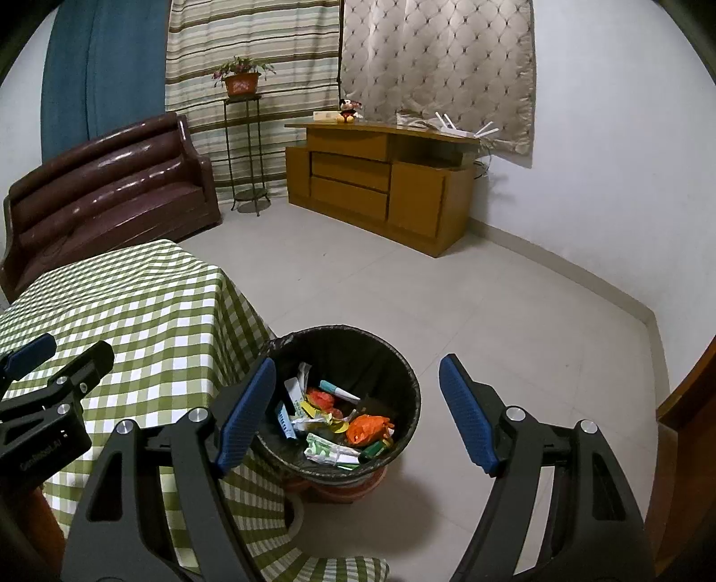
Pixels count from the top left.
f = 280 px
Query: how far is the point at [227, 412] from the point at [416, 57] in real life
Result: 81.9 inches
Query: distance from camera to the point at [500, 335]?
Result: 41.1 inches
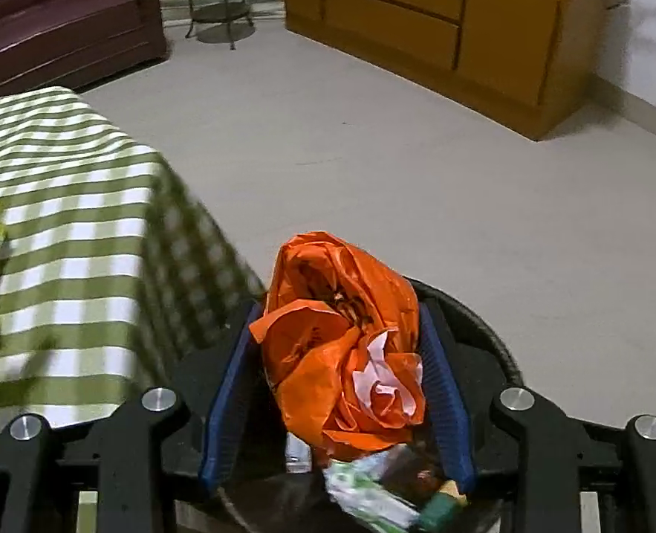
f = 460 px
Query: how far is the point at [470, 18] from the point at [596, 15] in real life
Result: 18.0 inches
Query: distance from camera to the point at [136, 406]?
Result: 3.1 inches
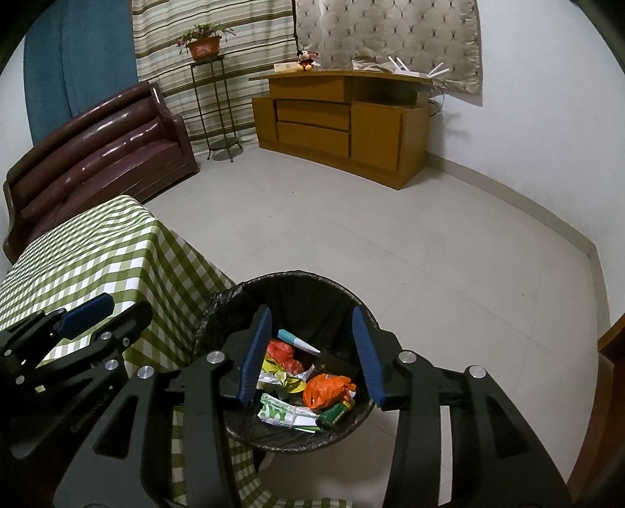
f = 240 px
Query: how far is the point at [339, 151] from the point at [302, 267] in real life
Result: 34.4 inches
Query: distance from camera to the point at [497, 273]?
Result: 33.6 inches
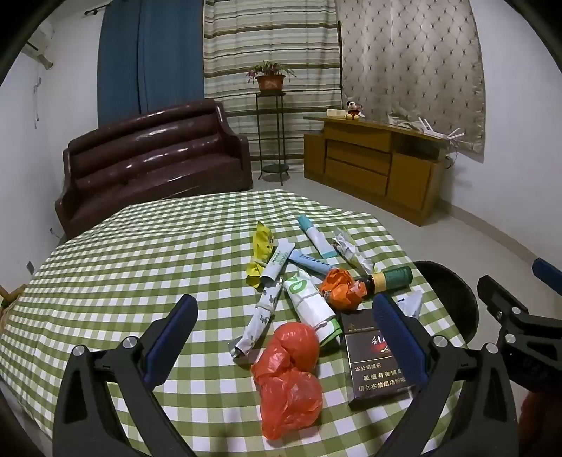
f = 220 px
Query: how far is the point at [318, 327] from the point at [328, 137] in real life
Result: 73.8 inches
Query: distance from camera to the point at [318, 327]?
Result: 6.9 inches
